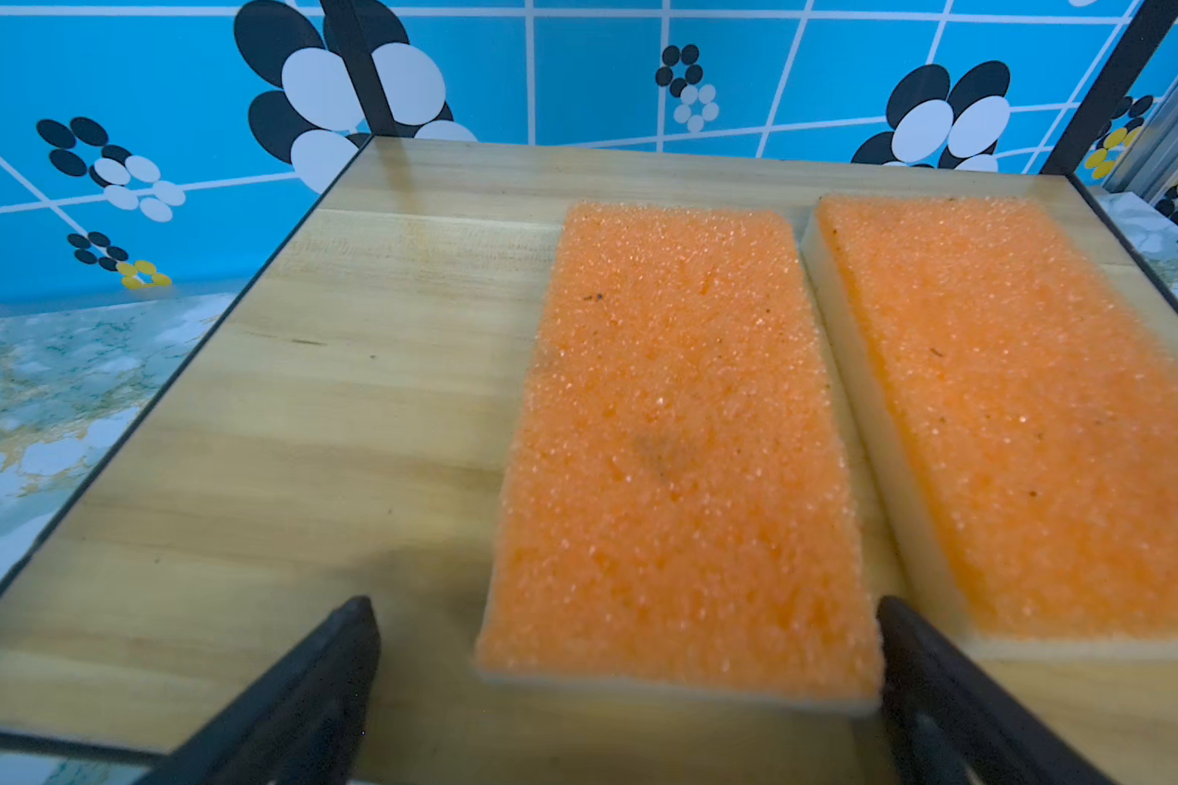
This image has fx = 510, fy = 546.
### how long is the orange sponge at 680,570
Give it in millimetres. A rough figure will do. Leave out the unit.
112

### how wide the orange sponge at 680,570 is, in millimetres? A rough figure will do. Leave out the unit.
65

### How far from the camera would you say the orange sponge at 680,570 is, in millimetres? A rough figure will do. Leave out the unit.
89

